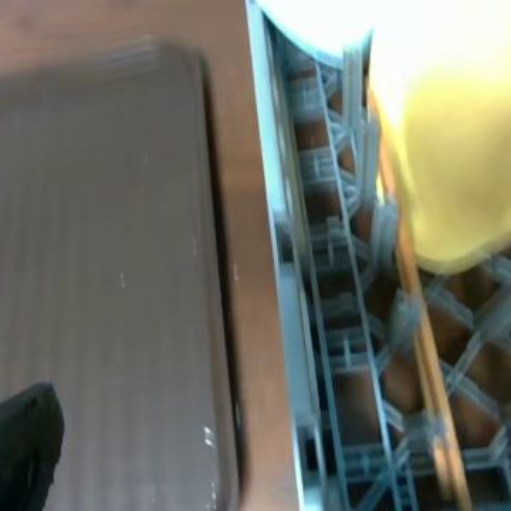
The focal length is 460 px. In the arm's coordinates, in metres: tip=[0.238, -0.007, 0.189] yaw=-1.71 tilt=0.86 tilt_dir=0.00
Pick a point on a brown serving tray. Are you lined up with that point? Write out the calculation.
Brown serving tray: pixel (29, 243)
Going straight down, the gripper lands at: (318, 441)
Error right in the image ≈ -0.228 m
Error up in the image ≈ 0.145 m
Image right, in the arm's axes = (cos(yaw), sin(yaw)) = (cos(-1.71), sin(-1.71)) = (-0.139, -0.990)
Image up, in the arm's axes = (-sin(yaw), cos(yaw)) = (0.990, -0.139)
Move = error right × image right + error up × image up = -0.228 × (-0.139, -0.990) + 0.145 × (0.990, -0.139) = (0.175, 0.206) m
Target = tip + move = (0.238, -0.007) + (0.175, 0.206) = (0.413, 0.199) m
Distance to move = √(0.175² + 0.206²) = 0.270 m
Lined up (within 0.02 m)? 0.270 ≥ 0.02, so no
